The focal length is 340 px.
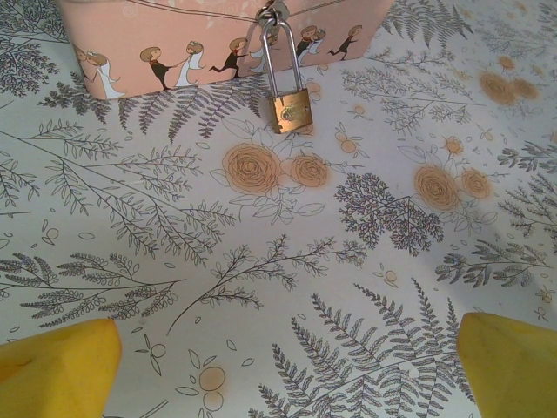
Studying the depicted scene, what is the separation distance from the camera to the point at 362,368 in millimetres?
191

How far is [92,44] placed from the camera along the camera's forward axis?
0.609 feet

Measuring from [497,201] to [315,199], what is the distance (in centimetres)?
16.2

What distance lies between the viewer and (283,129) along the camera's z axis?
0.241 meters

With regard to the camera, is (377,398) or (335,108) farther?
(335,108)

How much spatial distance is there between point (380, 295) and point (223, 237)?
0.105 m

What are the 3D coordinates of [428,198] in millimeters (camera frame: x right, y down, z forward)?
(113, -9, 261)

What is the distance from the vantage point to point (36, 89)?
0.703 feet

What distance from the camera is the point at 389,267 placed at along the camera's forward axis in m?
0.225

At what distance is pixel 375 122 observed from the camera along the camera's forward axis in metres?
0.282

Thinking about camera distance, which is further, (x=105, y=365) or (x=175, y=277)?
(x=175, y=277)

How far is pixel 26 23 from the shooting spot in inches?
9.23

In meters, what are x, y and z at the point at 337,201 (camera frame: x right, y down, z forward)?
(0.039, -0.006, 0.237)

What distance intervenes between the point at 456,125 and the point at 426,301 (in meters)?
0.175

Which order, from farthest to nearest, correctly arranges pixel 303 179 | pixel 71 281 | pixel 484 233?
pixel 484 233 → pixel 303 179 → pixel 71 281

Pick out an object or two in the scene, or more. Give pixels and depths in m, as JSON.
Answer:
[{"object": "small brass padlock", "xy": [290, 109], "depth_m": 0.238}, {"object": "pink tin", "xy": [174, 35], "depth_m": 0.202}]

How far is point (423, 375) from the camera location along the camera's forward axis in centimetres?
19.9

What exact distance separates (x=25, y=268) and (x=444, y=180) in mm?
286
